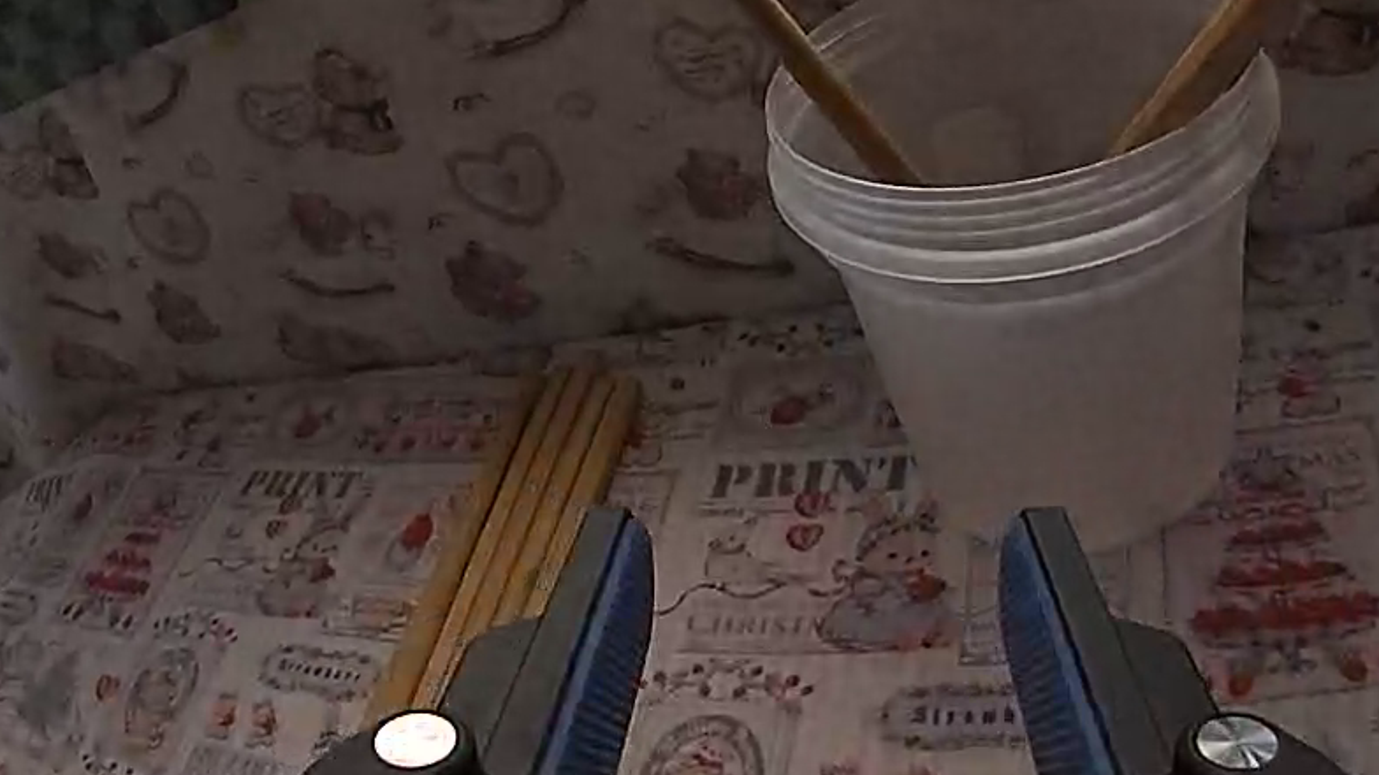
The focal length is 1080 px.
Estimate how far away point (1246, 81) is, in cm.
17.3
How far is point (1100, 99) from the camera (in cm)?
23.6
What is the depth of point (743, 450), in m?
0.282
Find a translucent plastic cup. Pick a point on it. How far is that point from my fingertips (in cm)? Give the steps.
Where the fingertips would meet: pixel (838, 555), depth ≈ 12.9 cm
Translucent plastic cup: pixel (1049, 304), depth ≈ 17.6 cm
Forward = object depth - fingertip depth = 17.6 - 12.9 = 4.7 cm
Right of the fingertips ≈ 3.5 cm
Down from the fingertips ≈ -2.9 cm
Distance = √(forward² + right² + down²) = √(4.7² + 3.5² + (-2.9)²) = 6.5 cm
